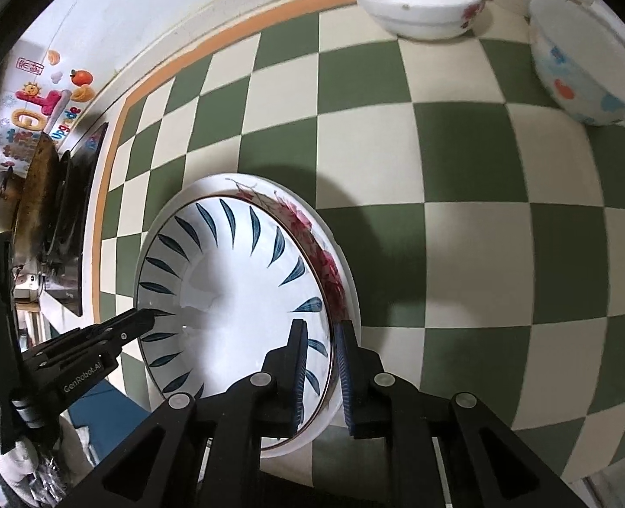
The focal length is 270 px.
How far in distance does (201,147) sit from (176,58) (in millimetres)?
247

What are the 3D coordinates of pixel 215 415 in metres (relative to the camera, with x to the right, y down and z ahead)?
(-0.028, 0.046, 0.063)

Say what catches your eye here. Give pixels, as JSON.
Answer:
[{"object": "plain white bowl", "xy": [417, 2]}]

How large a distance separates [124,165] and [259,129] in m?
0.27

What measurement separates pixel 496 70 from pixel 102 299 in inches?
21.91

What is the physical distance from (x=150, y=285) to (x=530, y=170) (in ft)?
0.98

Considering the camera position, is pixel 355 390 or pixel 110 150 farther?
pixel 110 150

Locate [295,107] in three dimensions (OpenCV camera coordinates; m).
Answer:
(-0.015, -0.126, 0.205)

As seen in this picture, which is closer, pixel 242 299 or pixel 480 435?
pixel 480 435

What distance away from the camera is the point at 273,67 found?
0.22m

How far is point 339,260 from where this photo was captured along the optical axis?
13.1 centimetres

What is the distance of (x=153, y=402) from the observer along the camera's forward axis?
0.26 m

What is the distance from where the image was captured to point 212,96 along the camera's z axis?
252 mm

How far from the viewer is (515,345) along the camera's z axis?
12.8 centimetres

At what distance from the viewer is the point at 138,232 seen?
281 millimetres

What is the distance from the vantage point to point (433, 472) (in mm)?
38

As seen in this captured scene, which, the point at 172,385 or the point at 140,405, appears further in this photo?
the point at 140,405

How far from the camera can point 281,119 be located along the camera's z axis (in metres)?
0.21
